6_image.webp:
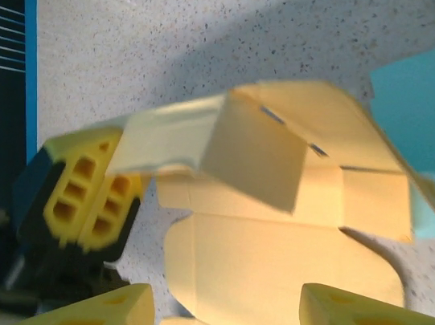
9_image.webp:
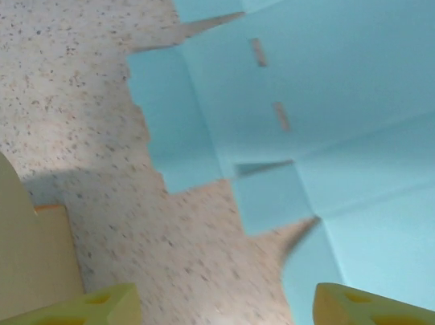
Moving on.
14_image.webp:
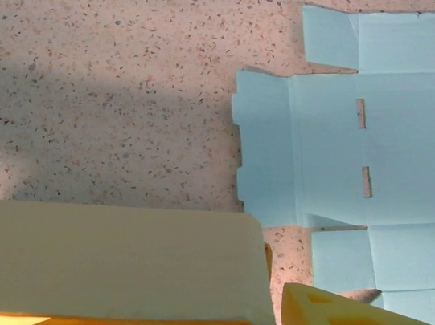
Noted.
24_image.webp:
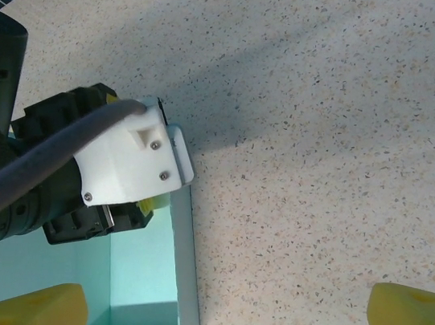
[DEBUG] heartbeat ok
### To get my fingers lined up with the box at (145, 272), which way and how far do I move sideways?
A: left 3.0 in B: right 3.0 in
A

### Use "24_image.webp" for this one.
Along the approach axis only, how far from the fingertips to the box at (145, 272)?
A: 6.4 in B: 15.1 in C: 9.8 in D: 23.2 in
A

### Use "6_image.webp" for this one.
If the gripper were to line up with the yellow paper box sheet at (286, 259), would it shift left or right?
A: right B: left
A

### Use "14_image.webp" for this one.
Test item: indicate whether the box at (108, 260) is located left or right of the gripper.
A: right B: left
B

